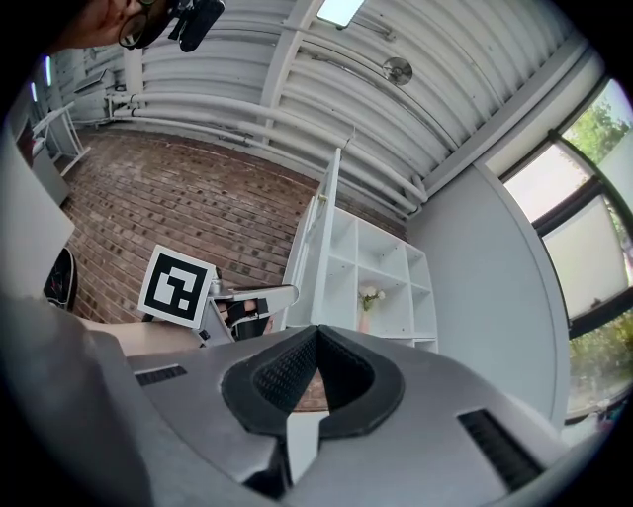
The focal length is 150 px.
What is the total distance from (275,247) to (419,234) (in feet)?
5.168

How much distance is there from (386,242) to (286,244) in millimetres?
702

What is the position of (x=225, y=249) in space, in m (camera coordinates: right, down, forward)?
(-0.535, -0.008, 0.783)

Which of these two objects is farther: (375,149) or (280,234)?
(375,149)

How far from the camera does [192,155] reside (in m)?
0.942

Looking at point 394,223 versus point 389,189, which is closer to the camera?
point 389,189

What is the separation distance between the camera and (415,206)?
1.468 meters

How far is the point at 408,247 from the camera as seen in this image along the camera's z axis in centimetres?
103.7

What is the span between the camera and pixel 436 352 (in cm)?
70.6

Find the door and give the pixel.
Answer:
(331, 197)

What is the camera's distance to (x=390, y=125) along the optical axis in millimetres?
1145

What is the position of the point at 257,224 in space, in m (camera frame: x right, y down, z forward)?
(-0.397, -0.173, 0.940)

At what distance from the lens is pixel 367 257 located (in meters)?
1.089

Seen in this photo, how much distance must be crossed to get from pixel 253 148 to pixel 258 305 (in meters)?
1.591

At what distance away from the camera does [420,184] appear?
4.790 feet

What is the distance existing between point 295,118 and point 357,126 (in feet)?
2.184

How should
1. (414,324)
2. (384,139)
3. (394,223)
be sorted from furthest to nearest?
(394,223) > (384,139) > (414,324)

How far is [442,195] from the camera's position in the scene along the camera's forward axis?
134.4 cm
